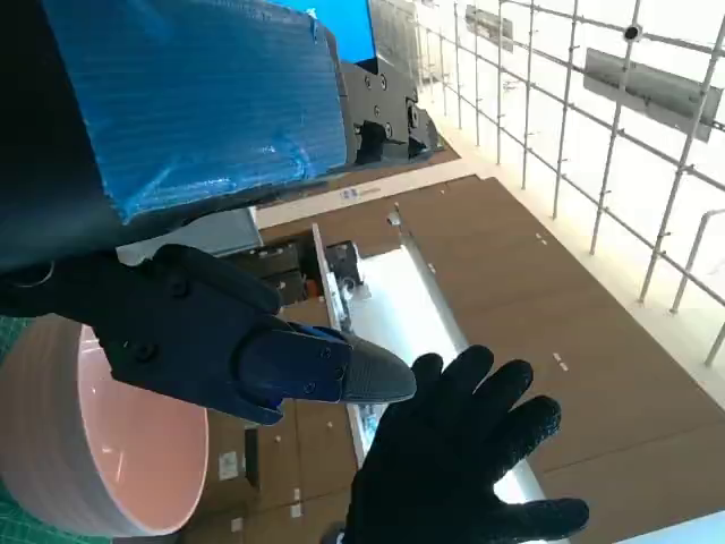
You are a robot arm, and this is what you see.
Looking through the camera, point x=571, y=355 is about 2.18 m away.
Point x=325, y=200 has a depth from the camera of 3.79 m.
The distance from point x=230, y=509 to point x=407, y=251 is 1.94 m.
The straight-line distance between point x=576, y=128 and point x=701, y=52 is 1.02 m.
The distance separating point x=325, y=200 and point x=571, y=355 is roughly 2.34 m.
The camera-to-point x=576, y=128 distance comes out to 3.11 m.
